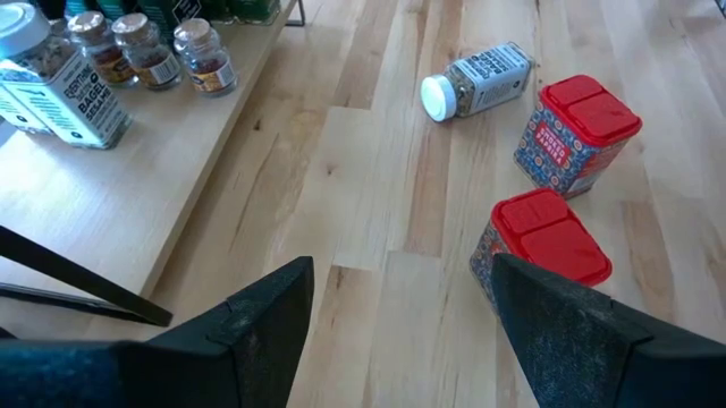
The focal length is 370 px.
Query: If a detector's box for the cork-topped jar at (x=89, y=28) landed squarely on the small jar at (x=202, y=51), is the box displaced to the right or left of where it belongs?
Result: Right.
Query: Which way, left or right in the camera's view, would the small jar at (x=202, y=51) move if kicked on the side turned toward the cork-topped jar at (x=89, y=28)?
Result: Right.
